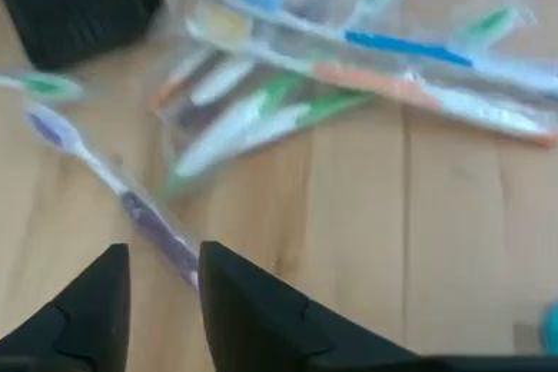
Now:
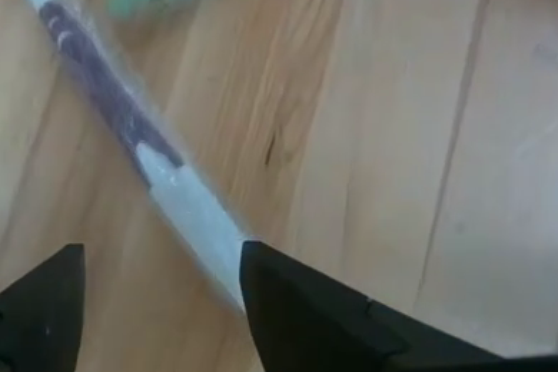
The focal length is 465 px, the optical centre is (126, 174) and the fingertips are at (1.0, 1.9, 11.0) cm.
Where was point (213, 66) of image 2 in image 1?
[232, 216]
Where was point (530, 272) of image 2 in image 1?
[486, 318]
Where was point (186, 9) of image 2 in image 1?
[208, 183]
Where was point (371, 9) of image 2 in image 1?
[331, 161]
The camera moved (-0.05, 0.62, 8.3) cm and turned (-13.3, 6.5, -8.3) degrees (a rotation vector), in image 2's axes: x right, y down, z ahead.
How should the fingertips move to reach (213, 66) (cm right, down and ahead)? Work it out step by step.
In image 1: (232, 216)
Lens distortion: small
Corrected for the turn = (232, 216) rotated by (13.3, -6.5, 8.3) degrees = (179, 119)
Shift in y = 119 − 66 = 53 px
Pixels from centre = 119 − 174 = -55 px
Depth = (focal length × move down − pixels from centre × move ahead) / shift = (465 × 0.62 − (-55) × 8.3) / 53 = (288.3 − (-456.5)) / 53 = 744.8 / 53 = 14.1 cm
Right of the camera = (x − centre x) × depth / focal length = (213 − 126) × 14.1 / 465 = 2.6 cm
Down from the camera = (y − centre y) × depth / focal length = (66 − 174) × 14.1 / 465 = -3.3 cm
Offset = (right, down, depth) − fingertips = (2.6, -3.3, 14.1) − (1.0, 1.9, 11.0) = (1.6, -5.2, 3.1) cm
Would closing now pinch that exact spot? no
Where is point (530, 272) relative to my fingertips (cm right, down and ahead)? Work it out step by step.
In image 1: (486, 318)
Lens distortion: small
Corrected for the turn = (486, 318) rotated by (13.3, -6.5, 8.3) degrees = (379, 240)
Shift in x = 379 − 530 = -151 px
Pixels from centre = 379 − 126 = 253 px
Depth = (focal length × move right − pixels from centre × move ahead) / shift = (465 × (-0.05) − 253 × 8.3) / (-151) = (-23.25 − 2099.9) / (-151) = -2123.15 / (-151) = 14.1 cm
Right of the camera ≈ 12.5 cm
Down from the camera ≈ 3.0 cm
Offset = (right, down, depth) − fingertips = (12.5, 3.0, 14.1) − (1.0, 1.9, 11.0) = (11.5, 1.1, 3.1) cm
Would closing now pinch that exact spot? no
